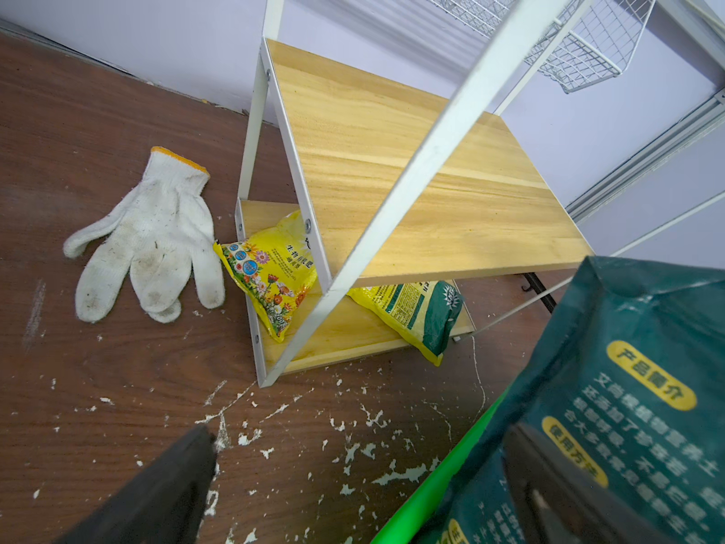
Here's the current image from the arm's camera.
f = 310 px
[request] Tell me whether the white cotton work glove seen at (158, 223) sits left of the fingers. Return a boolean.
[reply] true
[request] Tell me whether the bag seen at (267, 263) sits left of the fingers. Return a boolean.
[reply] true
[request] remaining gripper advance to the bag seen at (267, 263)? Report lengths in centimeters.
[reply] 21.2
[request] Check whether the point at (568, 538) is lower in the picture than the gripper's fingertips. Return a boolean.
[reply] true
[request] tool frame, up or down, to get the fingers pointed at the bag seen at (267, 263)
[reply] down
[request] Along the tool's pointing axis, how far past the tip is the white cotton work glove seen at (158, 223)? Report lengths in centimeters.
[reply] 24.6
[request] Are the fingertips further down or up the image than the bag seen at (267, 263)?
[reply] down
